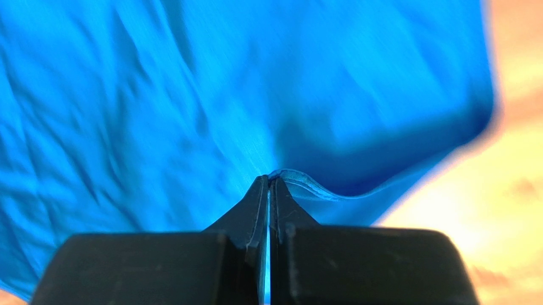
estimated 3D distance, the spot at (113, 29) to the spot at (216, 167) (inches) = 3.9
estimated 3D distance, the spot at (391, 15) to the spot at (40, 77) (inches) = 8.2
estimated 3D distance, the spot at (317, 210) to the spot at (497, 244) (inches) = 5.0
depth to the spot at (216, 167) (inches) = 7.3
the spot at (113, 29) distance from viewpoint (inches) = 5.9
shallower of the spot at (391, 15) and the spot at (317, 210) = spot at (391, 15)
the spot at (54, 158) distance from lens (inches) = 8.5
the spot at (497, 244) depth (from camera) (inches) = 7.4
